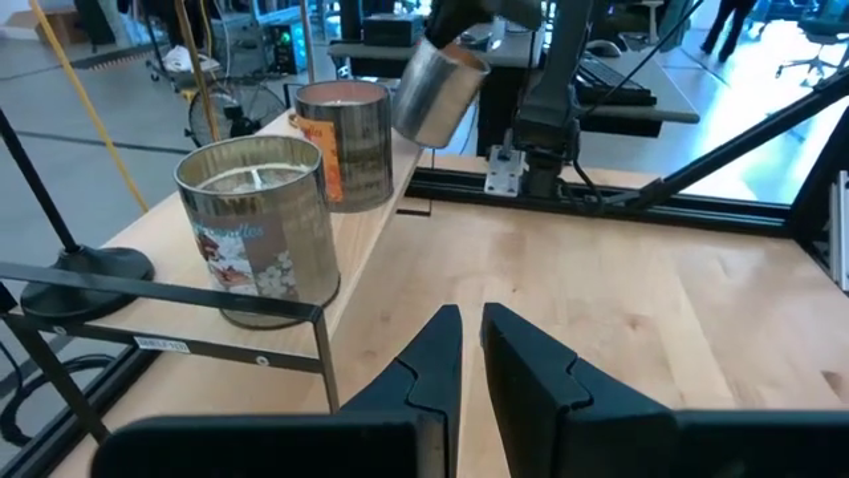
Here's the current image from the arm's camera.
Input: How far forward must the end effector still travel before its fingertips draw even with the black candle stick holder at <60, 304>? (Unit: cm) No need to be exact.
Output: 12 centimeters
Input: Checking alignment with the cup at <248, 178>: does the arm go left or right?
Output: left
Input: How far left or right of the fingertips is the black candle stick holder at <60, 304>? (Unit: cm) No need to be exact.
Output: 22 centimeters left
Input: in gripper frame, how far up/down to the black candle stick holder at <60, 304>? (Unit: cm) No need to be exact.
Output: 6 centimeters down
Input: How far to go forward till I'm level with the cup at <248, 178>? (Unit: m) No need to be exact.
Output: 0.15 meters
